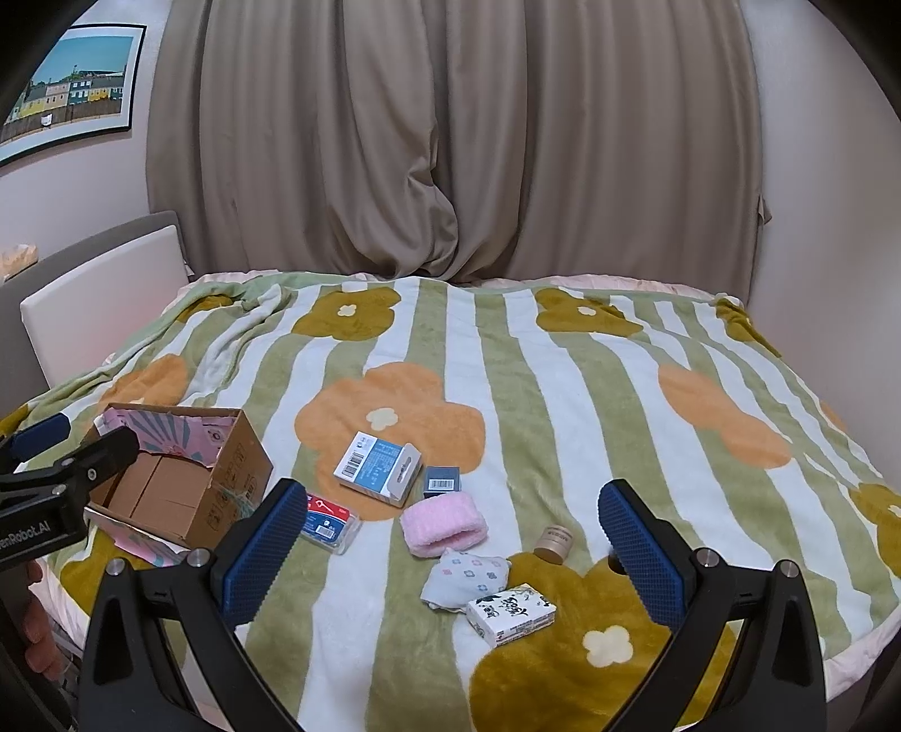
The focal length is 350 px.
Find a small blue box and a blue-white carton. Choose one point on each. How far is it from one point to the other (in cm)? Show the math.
Small blue box: at (442, 480), depth: about 36.2 cm
Blue-white carton: at (379, 469), depth: about 37.8 cm
Offset in the image plane: about 7.3 cm
Depth offset = 37.8 - 36.2 = 1.6 cm
Total distance = sqrt(offset in the image plane^2 + depth offset^2) = sqrt(7.3^2 + 1.6^2) = 7.5 cm
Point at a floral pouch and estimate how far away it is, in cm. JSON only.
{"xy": [465, 575], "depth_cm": 26.5}
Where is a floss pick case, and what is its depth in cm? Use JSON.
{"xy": [330, 524], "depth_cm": 32.3}
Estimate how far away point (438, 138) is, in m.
0.763
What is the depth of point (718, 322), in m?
0.728
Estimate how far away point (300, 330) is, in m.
0.721
